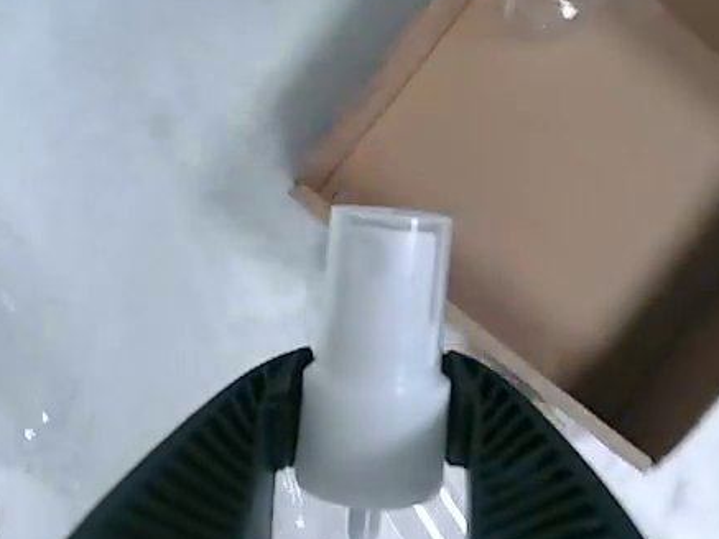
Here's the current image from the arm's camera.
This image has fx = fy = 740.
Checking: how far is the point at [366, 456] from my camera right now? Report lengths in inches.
4.6
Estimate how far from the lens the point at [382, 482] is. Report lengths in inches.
4.7
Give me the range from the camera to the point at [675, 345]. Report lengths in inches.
11.0
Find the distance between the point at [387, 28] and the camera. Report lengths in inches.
11.5
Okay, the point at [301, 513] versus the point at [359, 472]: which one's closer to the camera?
point at [359, 472]
